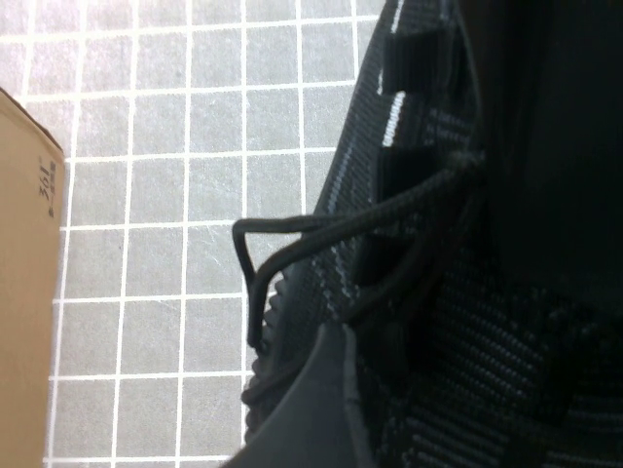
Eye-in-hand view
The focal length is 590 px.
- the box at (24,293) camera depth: 34 centimetres
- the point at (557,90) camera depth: 8 centimetres
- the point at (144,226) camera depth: 39 centimetres
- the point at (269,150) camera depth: 39 centimetres
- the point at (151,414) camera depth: 36 centimetres
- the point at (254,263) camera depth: 38 centimetres
